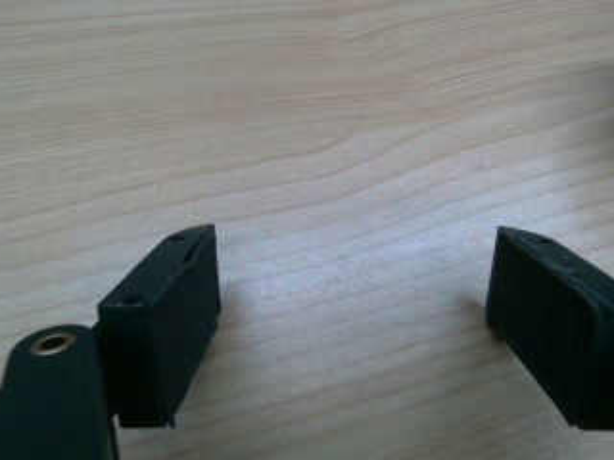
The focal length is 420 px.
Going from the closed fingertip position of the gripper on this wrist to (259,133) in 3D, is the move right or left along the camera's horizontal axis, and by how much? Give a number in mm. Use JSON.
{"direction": "left", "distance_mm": 27}

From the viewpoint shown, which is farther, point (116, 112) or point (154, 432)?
point (116, 112)

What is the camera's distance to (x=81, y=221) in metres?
0.122

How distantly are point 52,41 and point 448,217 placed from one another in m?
0.161

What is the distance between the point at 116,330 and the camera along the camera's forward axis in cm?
6.1

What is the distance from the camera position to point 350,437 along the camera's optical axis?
0.094m

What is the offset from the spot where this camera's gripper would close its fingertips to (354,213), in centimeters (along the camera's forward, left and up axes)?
(0.9, -0.2, 1.2)

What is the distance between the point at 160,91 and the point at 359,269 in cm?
9.5

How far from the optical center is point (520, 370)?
0.100 m

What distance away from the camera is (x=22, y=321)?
108 millimetres

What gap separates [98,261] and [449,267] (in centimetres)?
9.7

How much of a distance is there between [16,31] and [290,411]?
177 millimetres

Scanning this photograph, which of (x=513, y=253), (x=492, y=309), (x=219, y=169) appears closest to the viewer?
(x=513, y=253)

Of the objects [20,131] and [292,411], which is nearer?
[292,411]

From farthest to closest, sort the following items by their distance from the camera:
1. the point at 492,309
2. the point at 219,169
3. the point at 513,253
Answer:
the point at 219,169 → the point at 492,309 → the point at 513,253

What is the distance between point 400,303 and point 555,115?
0.090 meters

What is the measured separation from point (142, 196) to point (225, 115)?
0.039 metres

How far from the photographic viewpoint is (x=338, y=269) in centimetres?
11.4

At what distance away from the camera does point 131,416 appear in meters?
0.066

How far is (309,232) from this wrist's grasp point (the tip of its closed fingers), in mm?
14

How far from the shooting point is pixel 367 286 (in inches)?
4.37

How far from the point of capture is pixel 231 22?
0.166m

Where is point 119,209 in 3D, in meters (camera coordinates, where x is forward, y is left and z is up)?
(0.124, 0.055, 0.006)

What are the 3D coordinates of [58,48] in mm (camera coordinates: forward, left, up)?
(159, 95, 69)

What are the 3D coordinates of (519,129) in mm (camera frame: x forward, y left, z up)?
(137, -71, 34)

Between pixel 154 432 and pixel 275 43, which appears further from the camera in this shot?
pixel 275 43

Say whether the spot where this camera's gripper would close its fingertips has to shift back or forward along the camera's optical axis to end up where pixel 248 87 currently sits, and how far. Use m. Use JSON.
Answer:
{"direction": "forward", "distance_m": 0.035}
